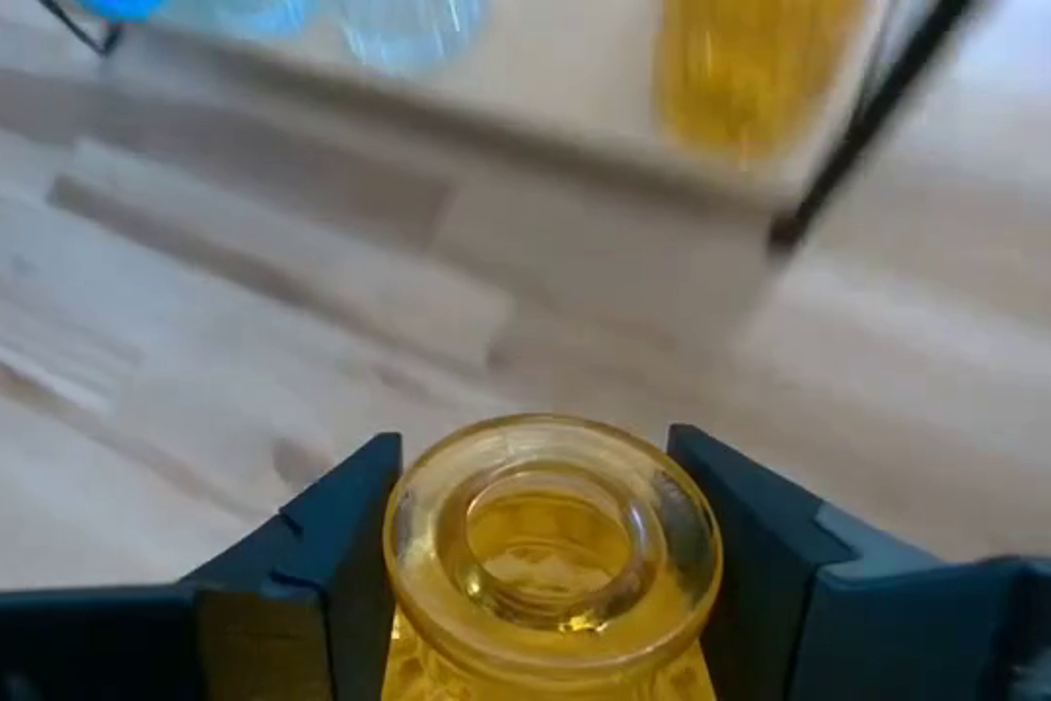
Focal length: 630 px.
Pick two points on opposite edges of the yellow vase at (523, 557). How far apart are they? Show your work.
Actual size ≈ 4.1 cm
Edge pixels: (386, 557), (721, 557)
Apparent size = 721 - 386 = 335 px
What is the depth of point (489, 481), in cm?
8.9
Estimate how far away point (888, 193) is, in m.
0.260
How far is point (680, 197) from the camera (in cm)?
27.8
